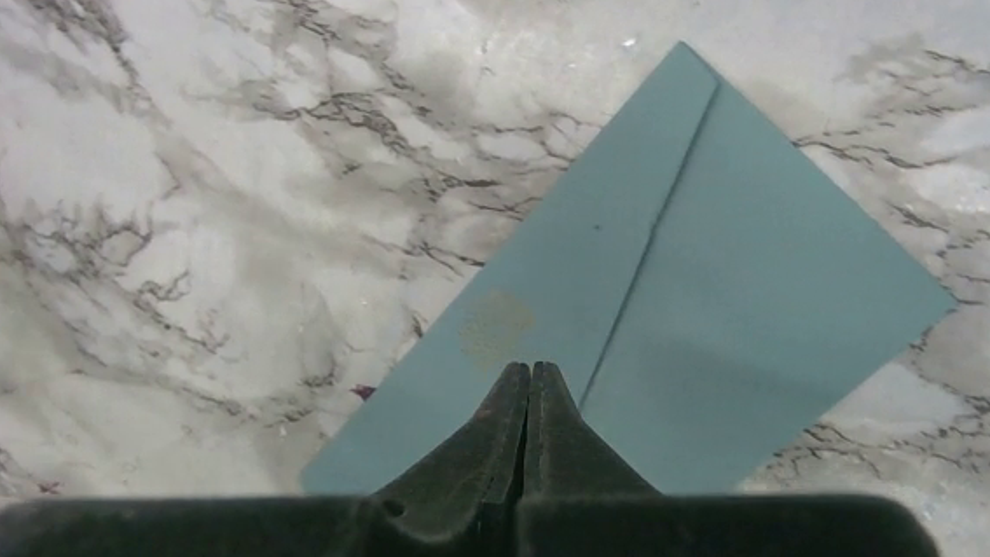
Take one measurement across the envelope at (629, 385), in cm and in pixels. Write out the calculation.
Real size ≈ 10.9 cm
Opposite edges: (490, 262), (737, 482)
Size in pixels = √((737 - 490)² + (482 - 262)²) = 331 px
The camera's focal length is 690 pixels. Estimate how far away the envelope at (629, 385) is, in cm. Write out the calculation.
Depth = focal length · real size / size in pixels = 690 · 10.9 / 331 = 22.7 cm
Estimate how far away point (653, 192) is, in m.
0.215
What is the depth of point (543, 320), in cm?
23.3
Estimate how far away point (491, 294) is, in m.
0.238
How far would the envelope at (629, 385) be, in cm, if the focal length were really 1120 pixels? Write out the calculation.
Depth = focal length · real size / size in pixels = 1120 · 10.9 / 331 = 36.9 cm
